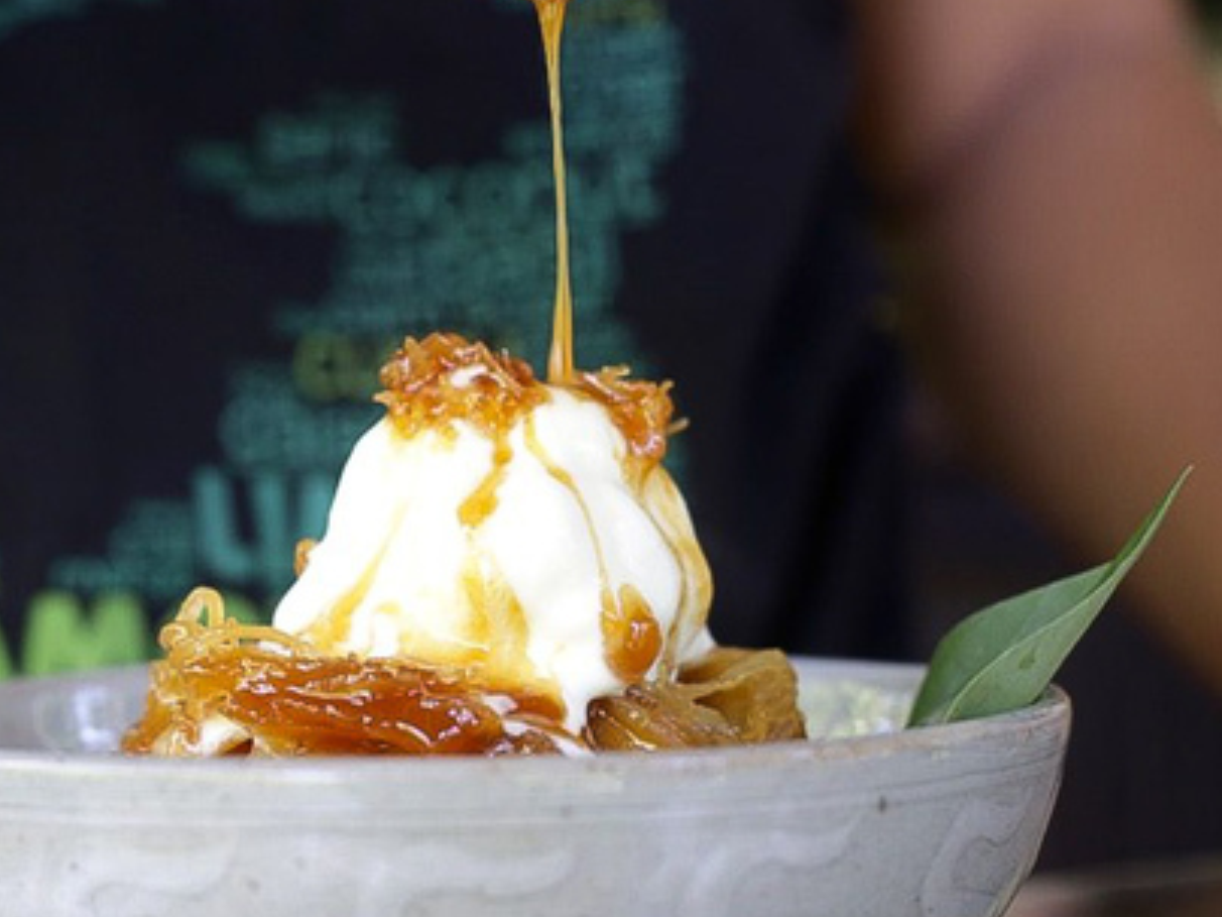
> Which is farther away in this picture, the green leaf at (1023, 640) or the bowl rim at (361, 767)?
The green leaf.
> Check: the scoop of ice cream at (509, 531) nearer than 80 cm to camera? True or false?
True.
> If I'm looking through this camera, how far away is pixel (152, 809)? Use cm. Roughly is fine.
Around 40 cm.
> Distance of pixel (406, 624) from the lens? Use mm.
Around 495 mm.
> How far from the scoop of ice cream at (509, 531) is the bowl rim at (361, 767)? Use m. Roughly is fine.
Around 0.10 m.
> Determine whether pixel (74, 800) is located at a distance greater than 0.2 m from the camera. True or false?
True.
